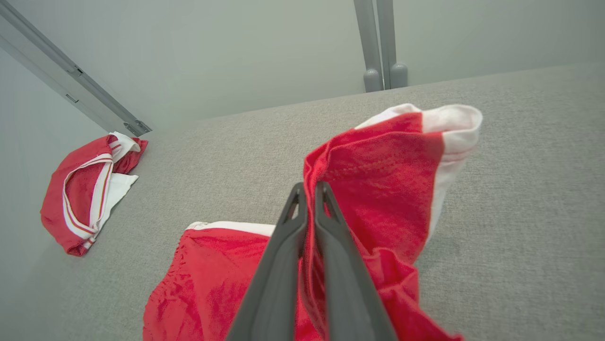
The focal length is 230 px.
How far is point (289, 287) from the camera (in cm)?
6.1
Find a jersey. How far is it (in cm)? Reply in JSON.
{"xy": [84, 190], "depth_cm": 39.9}
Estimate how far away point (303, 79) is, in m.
0.656
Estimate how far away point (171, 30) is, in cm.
61.9
